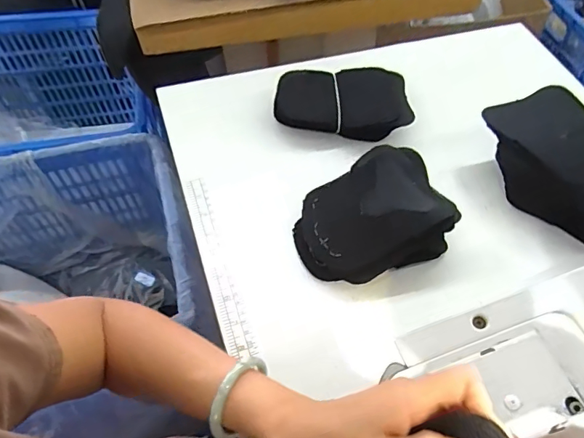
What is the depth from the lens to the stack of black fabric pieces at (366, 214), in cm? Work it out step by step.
Opposite edges: (301, 261), (427, 173)
True size across the view: about 14.9 cm
Size in pixels = sqrt((427 - 301)^2 + (261 - 173)^2) = 154 px
Focal length: about 440 px
Distance from the camera = focal length * true size / size in pixels = 440 * 14.9 / 154 = 42.6 cm
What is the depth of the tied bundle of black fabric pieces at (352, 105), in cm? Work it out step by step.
Opposite edges: (273, 109), (412, 109)
True size across the view: about 16.3 cm
Size in pixels = 412 - 273 = 139 px
Distance from the camera = focal length * true size / size in pixels = 440 * 16.3 / 139 = 51.6 cm
